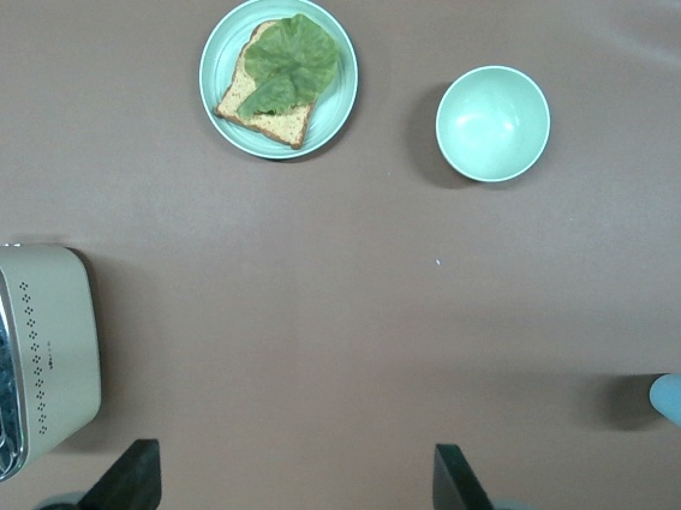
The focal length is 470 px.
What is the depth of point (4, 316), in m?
0.462
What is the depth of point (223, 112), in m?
0.586
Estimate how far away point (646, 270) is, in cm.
61.3
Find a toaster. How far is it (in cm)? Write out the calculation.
Position in the image: (19, 387)
Endpoints: (19, 244), (19, 469)
Apparent size = 469 − 244 = 225 px
True size ≈ 24.8 cm
Distance from the camera = focal length × true size ÷ apparent size = 470 × 24.8 ÷ 225 = 51.8 cm
